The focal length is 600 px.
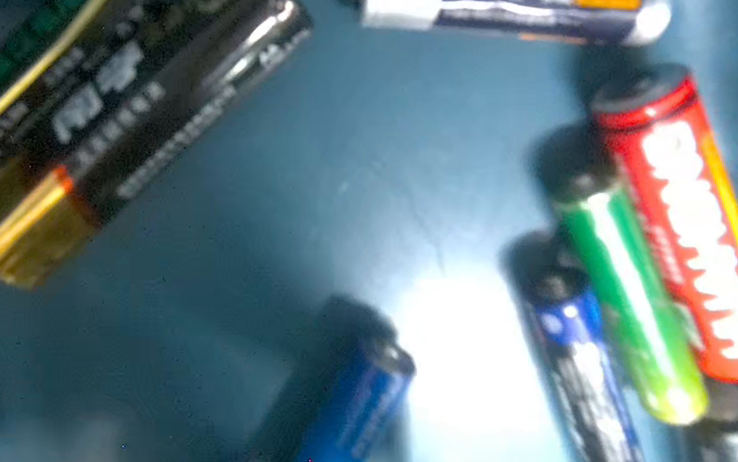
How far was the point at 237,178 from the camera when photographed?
8.6 cm

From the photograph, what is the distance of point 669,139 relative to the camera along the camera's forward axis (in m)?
0.082

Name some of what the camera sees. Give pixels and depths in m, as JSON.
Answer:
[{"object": "dark blue battery", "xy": [584, 393], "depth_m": 0.102}]

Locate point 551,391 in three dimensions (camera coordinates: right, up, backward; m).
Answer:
(0.031, -0.025, -0.109)

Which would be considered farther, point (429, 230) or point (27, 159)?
point (429, 230)

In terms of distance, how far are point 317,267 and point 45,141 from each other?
42 millimetres

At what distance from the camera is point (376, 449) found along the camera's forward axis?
106 mm

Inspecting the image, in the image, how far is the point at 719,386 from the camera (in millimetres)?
105

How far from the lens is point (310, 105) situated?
0.085 metres

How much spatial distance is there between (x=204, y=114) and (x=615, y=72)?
0.202 feet

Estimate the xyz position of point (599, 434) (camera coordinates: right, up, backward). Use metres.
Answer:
(0.038, -0.031, -0.105)

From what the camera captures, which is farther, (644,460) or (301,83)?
(644,460)

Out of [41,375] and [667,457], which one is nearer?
[41,375]

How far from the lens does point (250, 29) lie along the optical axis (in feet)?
0.233

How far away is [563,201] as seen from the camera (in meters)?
0.091

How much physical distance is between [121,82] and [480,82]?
50 mm

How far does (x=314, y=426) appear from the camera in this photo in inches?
3.93
